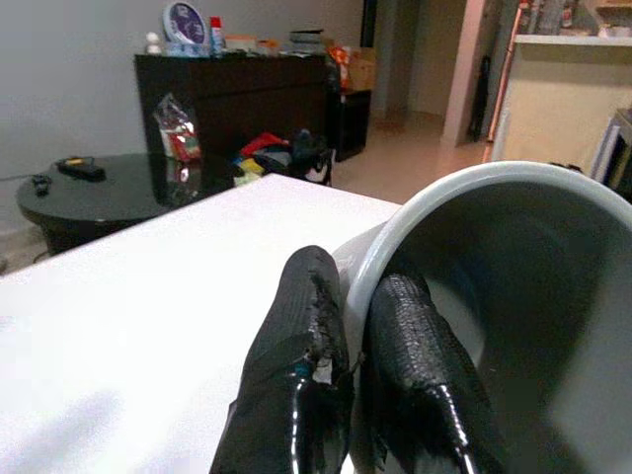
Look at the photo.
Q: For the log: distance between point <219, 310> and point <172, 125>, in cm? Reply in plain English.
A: The estimated distance from point <172, 125> to point <219, 310> is 131.4cm.
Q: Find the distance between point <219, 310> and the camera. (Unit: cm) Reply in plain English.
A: The range from the camera to point <219, 310> is 35.6cm.
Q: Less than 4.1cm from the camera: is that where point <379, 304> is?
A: nope
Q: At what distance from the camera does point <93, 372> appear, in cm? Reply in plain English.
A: Relative to the camera, point <93, 372> sits at a depth of 28.7cm.
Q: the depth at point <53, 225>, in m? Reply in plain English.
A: Along the camera's viewing axis, point <53, 225> is 1.036m out.
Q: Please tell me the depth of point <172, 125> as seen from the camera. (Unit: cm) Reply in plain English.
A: Relative to the camera, point <172, 125> sits at a depth of 149.9cm.
